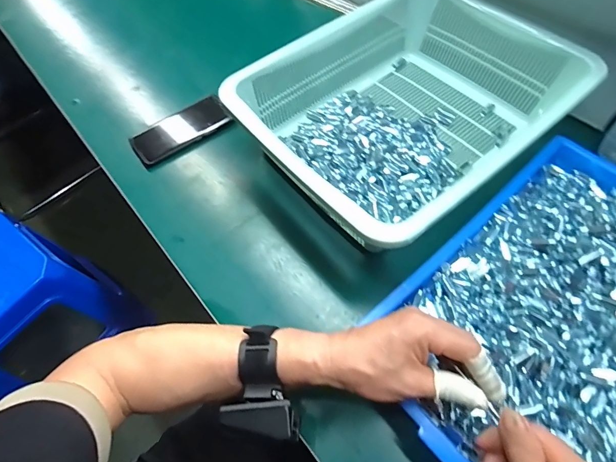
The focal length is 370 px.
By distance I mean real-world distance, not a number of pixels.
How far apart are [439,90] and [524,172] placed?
0.224 m

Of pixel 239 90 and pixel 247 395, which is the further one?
pixel 239 90

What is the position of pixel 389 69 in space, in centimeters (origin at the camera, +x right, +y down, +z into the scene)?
(14.4, -28.8, 64.6)

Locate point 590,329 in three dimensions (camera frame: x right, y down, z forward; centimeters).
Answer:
(29.3, 10.1, 40.9)

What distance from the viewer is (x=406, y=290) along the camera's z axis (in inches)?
16.09

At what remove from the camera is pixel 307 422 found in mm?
391

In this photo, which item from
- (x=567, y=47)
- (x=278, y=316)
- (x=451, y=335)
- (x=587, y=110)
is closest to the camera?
(x=451, y=335)

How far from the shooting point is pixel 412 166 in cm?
49.1

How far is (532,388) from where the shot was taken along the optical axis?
1.264 ft

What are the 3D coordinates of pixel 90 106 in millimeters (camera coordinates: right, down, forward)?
(-391, -224, 628)

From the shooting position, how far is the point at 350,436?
0.388 meters

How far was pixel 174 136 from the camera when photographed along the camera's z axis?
58.1 cm

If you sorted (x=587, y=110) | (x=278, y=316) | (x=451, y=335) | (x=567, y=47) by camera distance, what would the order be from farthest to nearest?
(x=587, y=110) > (x=567, y=47) > (x=278, y=316) > (x=451, y=335)

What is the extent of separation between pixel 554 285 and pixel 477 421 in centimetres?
16.8

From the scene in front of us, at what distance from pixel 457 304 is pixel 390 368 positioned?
0.165m

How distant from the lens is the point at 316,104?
23.51 inches

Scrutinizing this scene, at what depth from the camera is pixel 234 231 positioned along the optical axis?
510 mm

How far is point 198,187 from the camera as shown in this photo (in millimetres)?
540

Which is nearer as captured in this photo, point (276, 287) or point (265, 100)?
point (276, 287)

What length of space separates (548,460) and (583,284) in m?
0.202

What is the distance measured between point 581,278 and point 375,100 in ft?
1.232

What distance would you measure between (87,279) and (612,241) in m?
1.010

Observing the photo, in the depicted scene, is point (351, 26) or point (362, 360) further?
point (351, 26)
